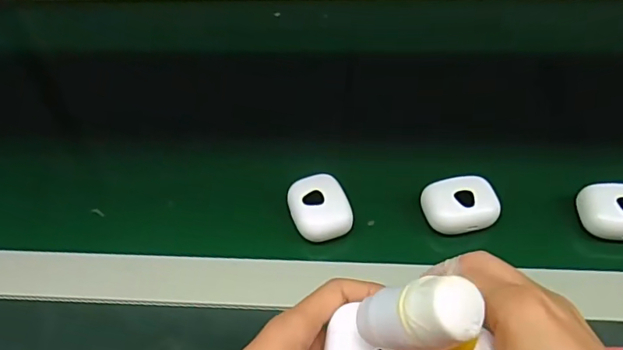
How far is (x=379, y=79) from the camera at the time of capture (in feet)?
3.329

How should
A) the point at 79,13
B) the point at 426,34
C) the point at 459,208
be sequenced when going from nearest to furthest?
the point at 459,208 < the point at 79,13 < the point at 426,34

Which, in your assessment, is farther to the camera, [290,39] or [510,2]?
[290,39]

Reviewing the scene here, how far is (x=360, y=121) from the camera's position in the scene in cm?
104.4

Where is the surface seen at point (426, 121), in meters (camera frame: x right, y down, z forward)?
(0.234, -0.109, 1.011)

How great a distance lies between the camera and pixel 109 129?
90.6cm

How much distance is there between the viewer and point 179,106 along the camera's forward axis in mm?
1002

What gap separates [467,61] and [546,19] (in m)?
0.152

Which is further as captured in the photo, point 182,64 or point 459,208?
point 182,64

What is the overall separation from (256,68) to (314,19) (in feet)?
0.496

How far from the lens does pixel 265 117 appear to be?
104.5 cm

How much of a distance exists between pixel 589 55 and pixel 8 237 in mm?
1010

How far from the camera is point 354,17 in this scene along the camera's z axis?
983mm

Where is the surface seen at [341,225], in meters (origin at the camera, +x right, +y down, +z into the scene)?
(0.024, 0.041, 0.399)

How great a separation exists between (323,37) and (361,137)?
219 mm

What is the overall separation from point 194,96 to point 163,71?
7.4 centimetres

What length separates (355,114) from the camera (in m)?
1.042

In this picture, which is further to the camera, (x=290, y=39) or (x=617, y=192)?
(x=290, y=39)

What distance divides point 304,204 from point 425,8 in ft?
2.208

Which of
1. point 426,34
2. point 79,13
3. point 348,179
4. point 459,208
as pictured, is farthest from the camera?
point 348,179

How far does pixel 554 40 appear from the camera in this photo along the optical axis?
0.852m

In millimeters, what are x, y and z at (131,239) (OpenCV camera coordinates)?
(-354, 128, 975)

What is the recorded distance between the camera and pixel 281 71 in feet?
3.357
